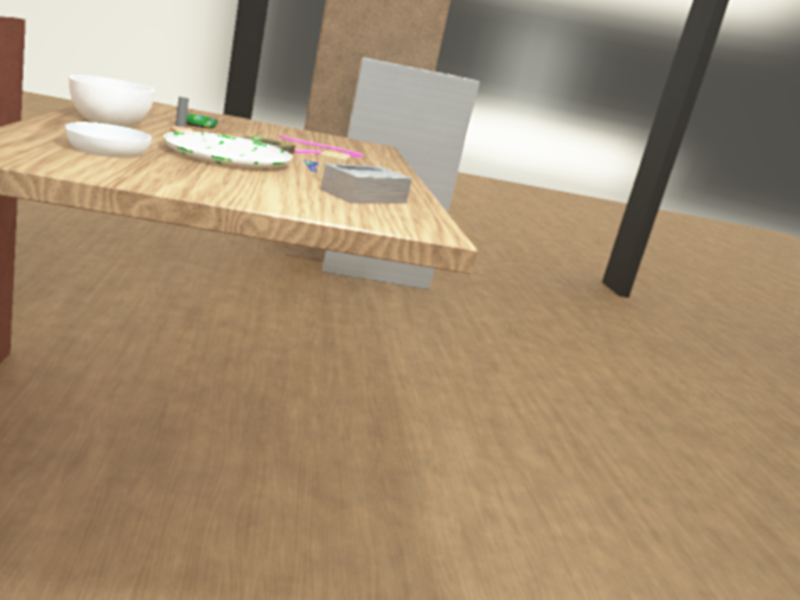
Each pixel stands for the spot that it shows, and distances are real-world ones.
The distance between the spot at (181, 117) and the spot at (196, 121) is 4.2 cm.
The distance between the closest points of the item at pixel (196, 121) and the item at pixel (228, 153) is 14.7 cm.
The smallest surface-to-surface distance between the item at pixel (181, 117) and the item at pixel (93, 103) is 5.1 cm.
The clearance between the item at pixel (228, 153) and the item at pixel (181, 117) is 12.3 cm.
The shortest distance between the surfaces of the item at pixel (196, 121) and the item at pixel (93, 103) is 8.9 cm.
